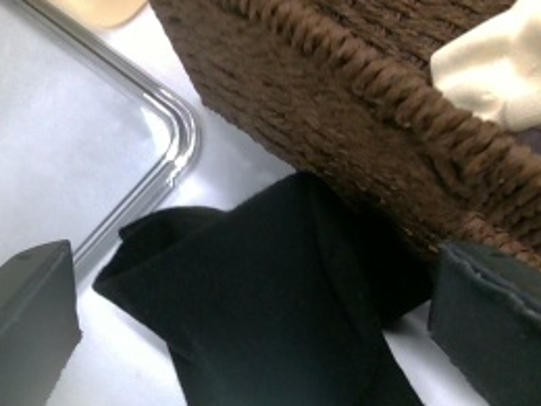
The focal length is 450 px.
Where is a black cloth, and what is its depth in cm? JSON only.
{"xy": [325, 261], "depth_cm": 17.0}
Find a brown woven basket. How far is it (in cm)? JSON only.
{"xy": [304, 57], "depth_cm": 12.1}
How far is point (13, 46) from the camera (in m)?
0.297
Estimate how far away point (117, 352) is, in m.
0.218
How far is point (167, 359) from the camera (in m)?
0.212
